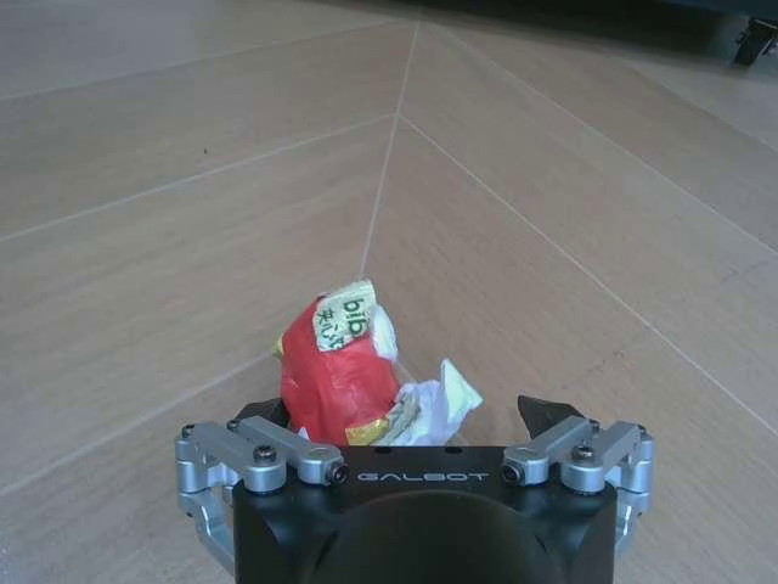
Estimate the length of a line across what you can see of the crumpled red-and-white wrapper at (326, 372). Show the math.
True size ≈ 4.5 cm
Edge pixels: (281, 388), (397, 348)
Apparent size = √((397 - 281)² + (388 - 348)²) = 123 px
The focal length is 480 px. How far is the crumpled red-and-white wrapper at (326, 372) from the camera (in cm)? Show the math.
Distance from the camera = focal length × true size / apparent size = 480 × 4.5 / 123 = 17.6 cm
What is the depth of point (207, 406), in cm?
21.4
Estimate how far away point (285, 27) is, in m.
0.443
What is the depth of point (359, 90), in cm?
39.1
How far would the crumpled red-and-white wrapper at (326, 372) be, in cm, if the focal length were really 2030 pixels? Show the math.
Distance from the camera = focal length × true size / apparent size = 2030 × 4.5 / 123 = 74.3 cm
